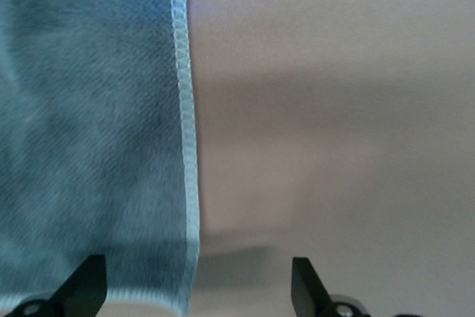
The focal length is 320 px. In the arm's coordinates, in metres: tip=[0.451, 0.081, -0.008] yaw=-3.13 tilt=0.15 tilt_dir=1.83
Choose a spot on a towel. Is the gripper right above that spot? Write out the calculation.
Towel: pixel (77, 162)
Going straight down, the gripper lands at: (202, 263)
Error right in the picture ≈ -0.054 m
Error up in the picture ≈ 0.058 m
Picture right, in the arm's axes = (cos(yaw), sin(yaw)) = (cos(-3.13), sin(-3.13)) = (-1.000, -0.012)
Picture up, in the arm's axes = (-sin(yaw), cos(yaw)) = (0.012, -1.000)
Move = error right · picture right + error up · picture up = -0.054 · (-1.000, -0.012) + 0.058 · (0.012, -1.000) = (0.055, -0.057) m
New position = tip + move = (0.451, 0.081) + (0.055, -0.057) = (0.506, 0.024) m
Length of the move = √(0.055² + (-0.057)²) = 0.079 m
Lined up (within 0.02 m)? 0.079 ≥ 0.02, so no
